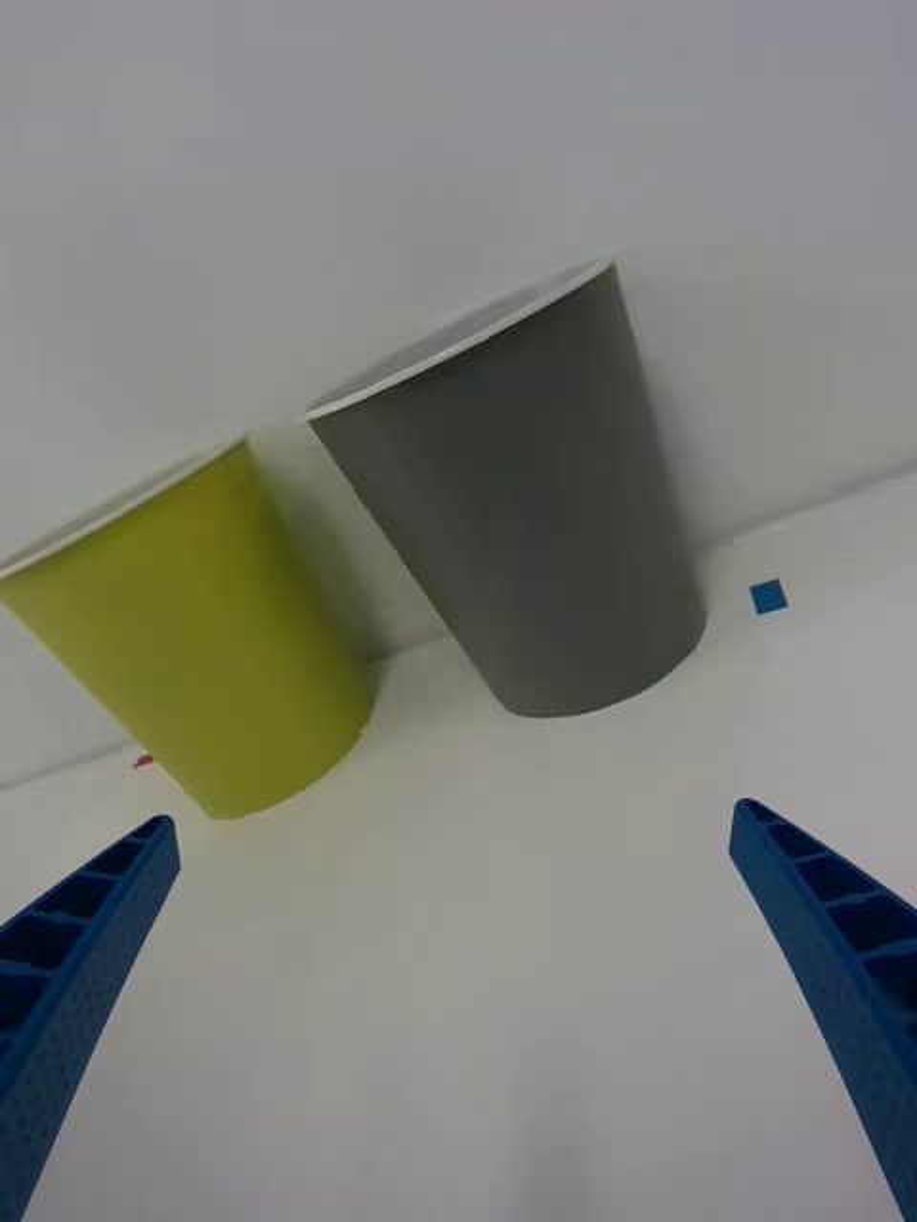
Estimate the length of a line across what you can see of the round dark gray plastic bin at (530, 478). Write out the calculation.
Physical size ≈ 15.8 cm
Edge pixels: (414, 575), (659, 450)
Apparent size = √((659 − 414)² + (575 − 450)²) = 275 px
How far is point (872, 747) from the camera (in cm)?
33.5
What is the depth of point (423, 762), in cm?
49.3
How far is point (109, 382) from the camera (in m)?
0.575
